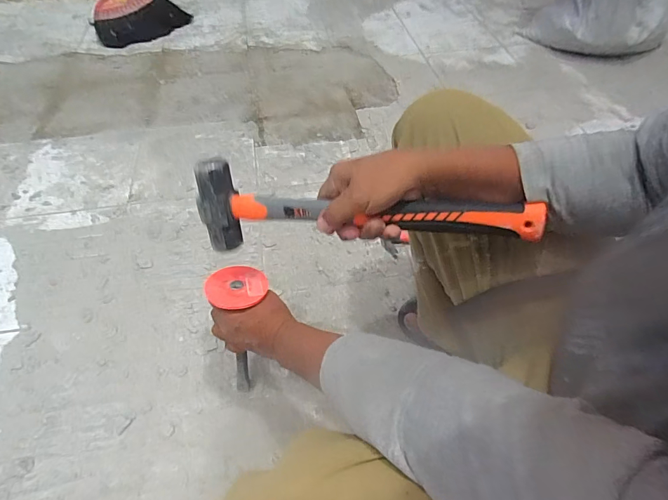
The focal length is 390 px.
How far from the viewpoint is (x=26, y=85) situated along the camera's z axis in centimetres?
125.8

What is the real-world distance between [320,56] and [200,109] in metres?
0.50

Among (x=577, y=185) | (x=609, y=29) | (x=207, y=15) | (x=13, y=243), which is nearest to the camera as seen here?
(x=577, y=185)

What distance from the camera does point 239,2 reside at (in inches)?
63.78

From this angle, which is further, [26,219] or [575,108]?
[575,108]

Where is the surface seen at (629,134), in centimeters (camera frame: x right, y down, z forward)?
(26.6, -10.4, 35.3)

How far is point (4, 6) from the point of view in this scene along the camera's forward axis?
1.59 metres

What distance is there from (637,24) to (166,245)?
1.58 m

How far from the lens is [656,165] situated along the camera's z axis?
0.32m

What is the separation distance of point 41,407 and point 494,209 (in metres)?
0.74

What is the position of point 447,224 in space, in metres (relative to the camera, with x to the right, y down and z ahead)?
(0.112, -0.025, 0.387)

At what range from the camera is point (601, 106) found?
1.17m

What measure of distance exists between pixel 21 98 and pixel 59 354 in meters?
0.96

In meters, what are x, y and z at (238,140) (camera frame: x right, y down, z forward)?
(-0.261, -0.299, 1.071)

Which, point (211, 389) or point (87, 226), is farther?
point (87, 226)

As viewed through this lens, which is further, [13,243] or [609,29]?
[609,29]

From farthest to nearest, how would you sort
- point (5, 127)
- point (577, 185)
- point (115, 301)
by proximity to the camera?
1. point (5, 127)
2. point (115, 301)
3. point (577, 185)

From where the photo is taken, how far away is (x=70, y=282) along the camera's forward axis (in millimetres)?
775

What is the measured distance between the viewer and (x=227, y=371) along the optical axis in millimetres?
653

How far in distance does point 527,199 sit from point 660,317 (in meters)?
0.17

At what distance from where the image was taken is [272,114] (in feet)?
3.77

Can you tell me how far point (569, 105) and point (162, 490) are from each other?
4.540 ft

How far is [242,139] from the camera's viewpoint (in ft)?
3.51
